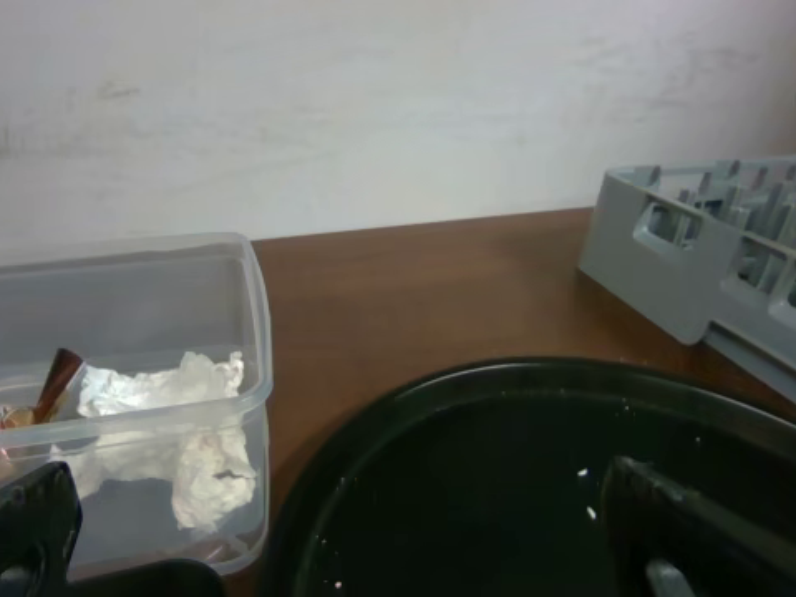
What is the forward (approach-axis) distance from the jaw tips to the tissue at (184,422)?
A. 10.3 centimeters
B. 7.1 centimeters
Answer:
A
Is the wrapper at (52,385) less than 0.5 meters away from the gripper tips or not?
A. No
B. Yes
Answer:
B
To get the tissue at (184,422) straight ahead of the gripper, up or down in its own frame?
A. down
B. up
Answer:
A
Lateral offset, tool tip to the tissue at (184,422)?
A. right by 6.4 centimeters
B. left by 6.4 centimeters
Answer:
B
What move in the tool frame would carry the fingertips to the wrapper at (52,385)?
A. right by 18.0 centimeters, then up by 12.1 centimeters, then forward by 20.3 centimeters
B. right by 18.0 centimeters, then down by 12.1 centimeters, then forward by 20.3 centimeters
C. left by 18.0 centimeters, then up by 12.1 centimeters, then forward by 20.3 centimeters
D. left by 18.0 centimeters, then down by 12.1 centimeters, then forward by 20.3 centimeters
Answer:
D
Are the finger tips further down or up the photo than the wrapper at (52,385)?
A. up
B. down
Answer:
B
